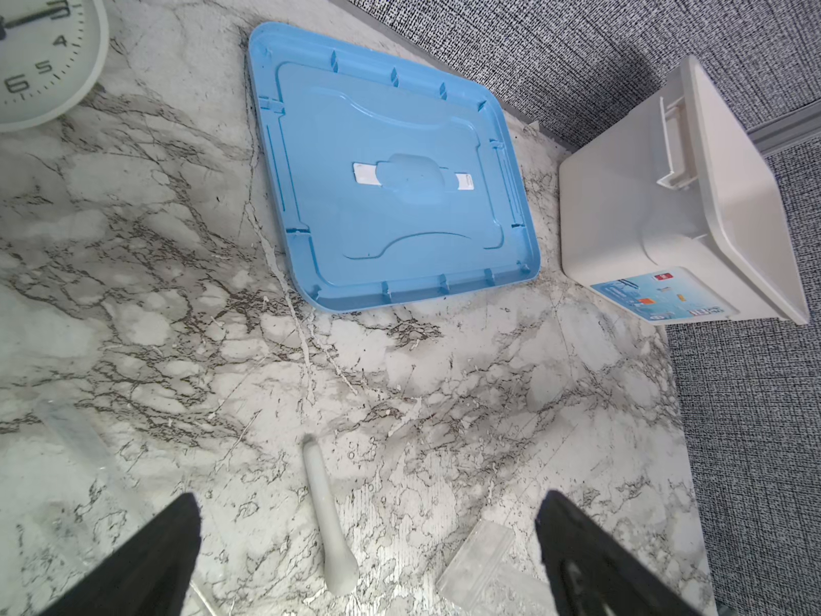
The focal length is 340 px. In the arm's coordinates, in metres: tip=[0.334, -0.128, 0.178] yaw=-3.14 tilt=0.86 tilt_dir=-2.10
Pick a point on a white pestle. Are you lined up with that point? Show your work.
White pestle: pixel (340, 561)
Spot straight below the gripper: (234, 453)
Offset right in the picture ≈ 0.073 m
Offset up in the picture ≈ -0.070 m
Picture right, in the arm's axes = (cos(yaw), sin(yaw)) = (cos(-3.14), sin(-3.14)) = (-1.000, -0.002)
Picture up, in the arm's axes = (-sin(yaw), cos(yaw)) = (0.002, -1.000)
Move = offset right * picture right + offset up * picture up = 0.073 * (-1.000, -0.002) + (-0.070) * (0.002, -1.000) = (-0.073, 0.070) m
Goal = tip + move = (0.334, -0.128) + (-0.073, 0.070) = (0.261, -0.058) m
Length of the move = sqrt((-0.073)^2 + 0.070^2) = 0.101 m
Lined up (within 0.02 m)? 0.101 >= 0.02, so no
